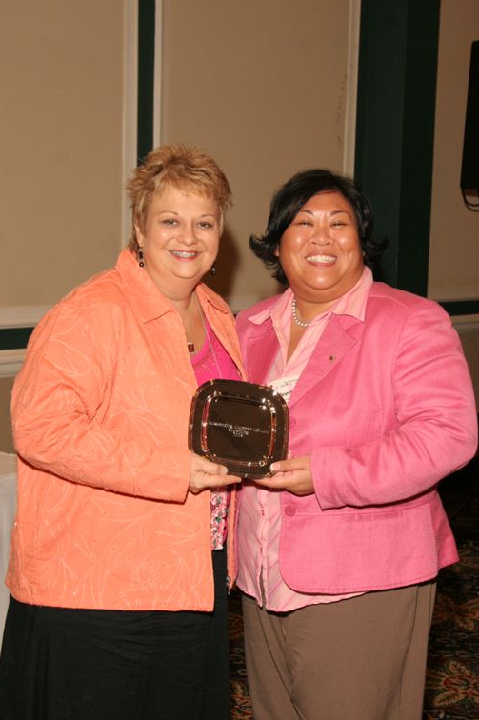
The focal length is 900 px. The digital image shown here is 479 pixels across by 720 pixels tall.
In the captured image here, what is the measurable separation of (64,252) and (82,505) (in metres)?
1.98

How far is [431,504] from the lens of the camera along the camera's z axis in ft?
6.51

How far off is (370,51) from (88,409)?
370 cm

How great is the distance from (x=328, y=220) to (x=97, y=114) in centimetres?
187

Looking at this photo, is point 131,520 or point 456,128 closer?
point 131,520

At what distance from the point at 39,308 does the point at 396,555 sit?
82.2 inches

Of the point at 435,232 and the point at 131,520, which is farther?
the point at 435,232

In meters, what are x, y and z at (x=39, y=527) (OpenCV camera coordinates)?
(-0.40, 0.34, 1.80)

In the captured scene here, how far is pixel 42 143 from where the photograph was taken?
3446mm

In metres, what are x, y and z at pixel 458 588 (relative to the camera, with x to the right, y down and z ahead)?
(0.96, 1.00, 3.94)

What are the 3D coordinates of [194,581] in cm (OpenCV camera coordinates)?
(-9, 45, 184)

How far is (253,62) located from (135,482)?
3.00m

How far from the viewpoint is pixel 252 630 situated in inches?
83.3

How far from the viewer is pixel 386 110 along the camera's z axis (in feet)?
15.9

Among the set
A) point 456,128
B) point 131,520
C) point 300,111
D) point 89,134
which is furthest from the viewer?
point 456,128

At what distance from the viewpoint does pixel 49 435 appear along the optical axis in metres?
1.71

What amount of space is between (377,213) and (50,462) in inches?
141

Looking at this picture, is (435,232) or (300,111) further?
(435,232)

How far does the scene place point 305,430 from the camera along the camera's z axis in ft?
6.24

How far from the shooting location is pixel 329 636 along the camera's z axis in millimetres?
1900

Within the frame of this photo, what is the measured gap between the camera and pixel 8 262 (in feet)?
11.2

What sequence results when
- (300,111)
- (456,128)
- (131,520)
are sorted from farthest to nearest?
1. (456,128)
2. (300,111)
3. (131,520)

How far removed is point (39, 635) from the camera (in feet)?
5.98
